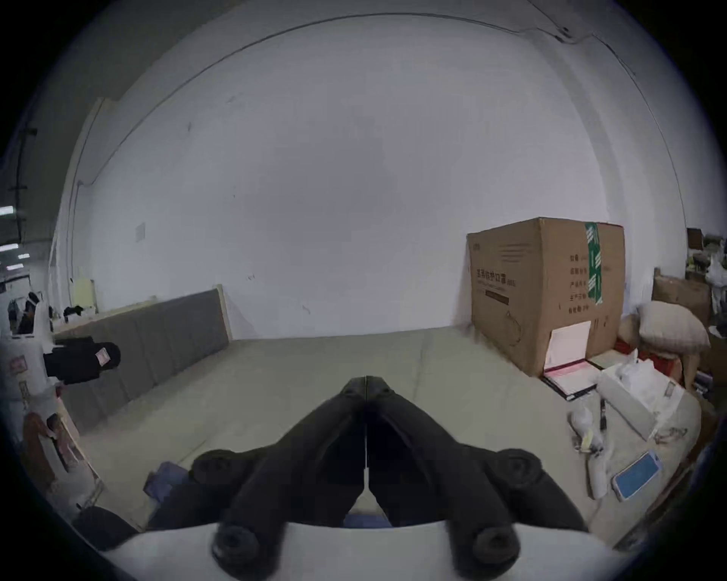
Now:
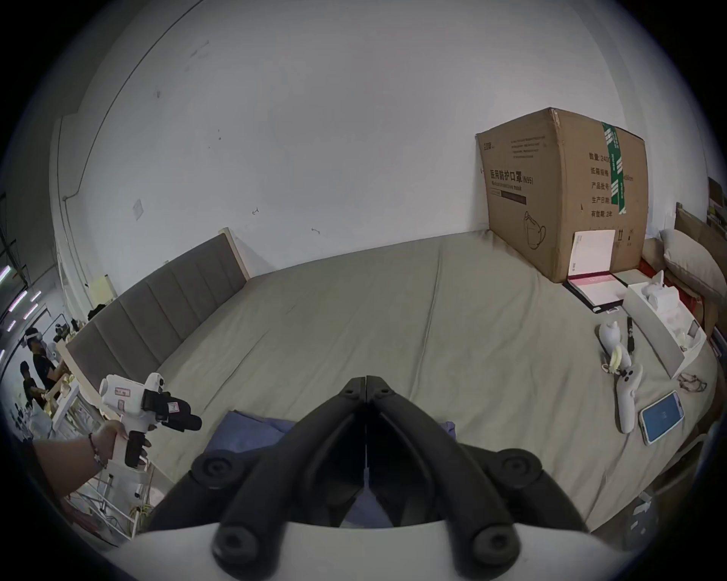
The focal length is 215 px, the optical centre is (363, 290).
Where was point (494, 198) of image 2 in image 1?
[478, 295]
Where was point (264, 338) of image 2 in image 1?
[244, 408]
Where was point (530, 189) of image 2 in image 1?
[513, 291]
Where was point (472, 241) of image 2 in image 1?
[455, 335]
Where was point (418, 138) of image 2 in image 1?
[414, 235]
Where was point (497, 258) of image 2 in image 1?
[477, 354]
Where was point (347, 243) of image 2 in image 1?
[334, 326]
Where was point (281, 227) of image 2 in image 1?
[273, 298]
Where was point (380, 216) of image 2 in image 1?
[370, 304]
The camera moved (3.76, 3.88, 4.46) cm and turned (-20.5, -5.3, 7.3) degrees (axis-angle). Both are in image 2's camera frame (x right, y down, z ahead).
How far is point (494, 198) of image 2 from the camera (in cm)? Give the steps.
Same point in image 1: (478, 295)
Lens distortion: too large to triangulate
Estimated depth: about 82.3 cm
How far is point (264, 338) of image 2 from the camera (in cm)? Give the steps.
Same point in image 1: (244, 408)
Lens distortion: too large to triangulate
Estimated depth: about 62.0 cm
